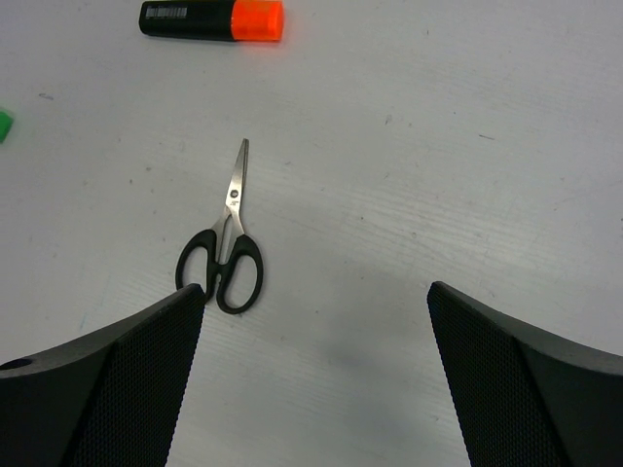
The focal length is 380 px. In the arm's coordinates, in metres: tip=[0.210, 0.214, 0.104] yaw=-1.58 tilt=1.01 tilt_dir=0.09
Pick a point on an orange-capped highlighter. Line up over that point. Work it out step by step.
Orange-capped highlighter: at (212, 19)
Going straight down, the gripper lands at: (341, 286)
Gap right in the image ≈ -0.085 m
Gap up in the image ≈ 0.181 m
Image right, in the arm's axes = (cos(yaw), sin(yaw)) = (cos(-1.58), sin(-1.58)) = (-0.009, -1.000)
Image up, in the arm's axes = (-sin(yaw), cos(yaw)) = (1.000, -0.009)
Move = gap right × image right + gap up × image up = -0.085 × (-0.009, -1.000) + 0.181 × (1.000, -0.009) = (0.182, 0.083) m
New position = tip + move = (0.210, 0.214) + (0.182, 0.083) = (0.392, 0.297) m
Distance to move = √(0.182² + 0.083²) = 0.200 m
Already lined up (within 0.02 m)? 0.200 ≥ 0.02, so no
